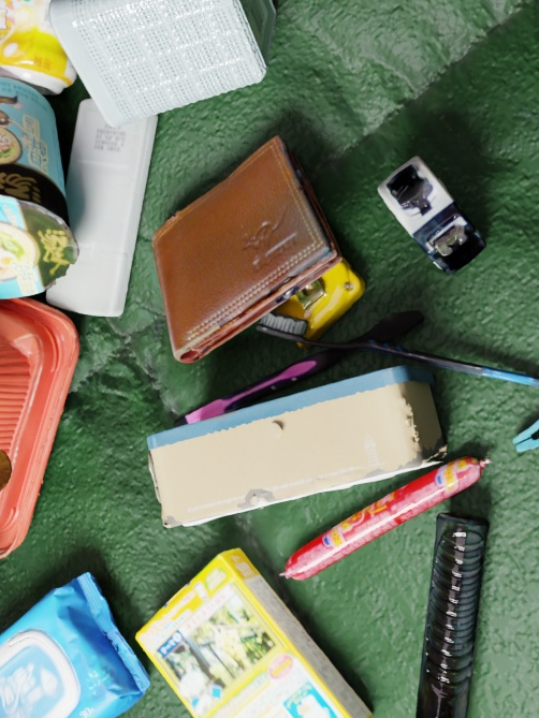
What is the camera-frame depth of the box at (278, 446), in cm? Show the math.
Edges: (153, 482), (436, 410)
Physical size across the line of sight ≈ 17.6 cm
Size in the image = √((436 − 153)² + (482 − 410)²) = 292 px
Focal length ≈ 990 px
Distance from the camera = focal length × physical size / size in the image = 990 × 17.6 / 292 = 59.7 cm
